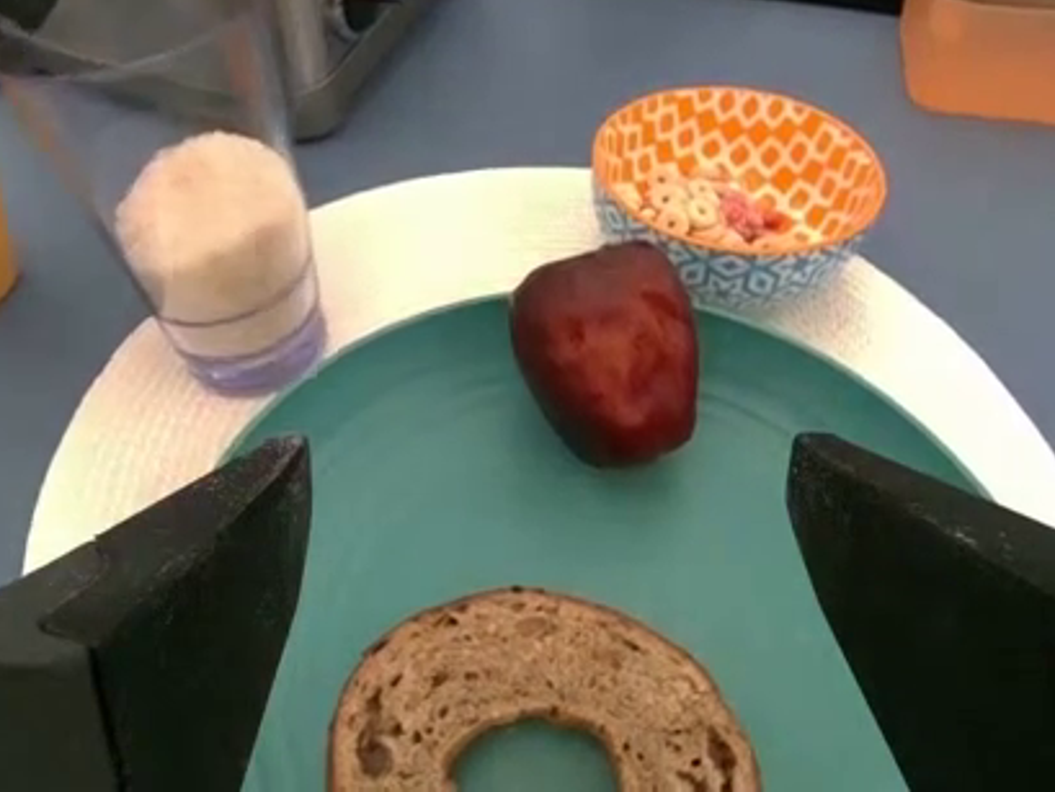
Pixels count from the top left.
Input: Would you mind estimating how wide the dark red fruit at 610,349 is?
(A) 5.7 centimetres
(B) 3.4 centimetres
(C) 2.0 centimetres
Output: A
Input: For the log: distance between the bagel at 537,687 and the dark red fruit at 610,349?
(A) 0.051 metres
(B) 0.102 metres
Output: B
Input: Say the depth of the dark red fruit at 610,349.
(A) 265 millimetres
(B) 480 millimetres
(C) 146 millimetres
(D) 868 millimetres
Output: A
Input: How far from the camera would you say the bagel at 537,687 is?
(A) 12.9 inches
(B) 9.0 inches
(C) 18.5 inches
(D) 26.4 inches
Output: B
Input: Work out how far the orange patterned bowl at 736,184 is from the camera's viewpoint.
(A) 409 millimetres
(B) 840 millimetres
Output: A
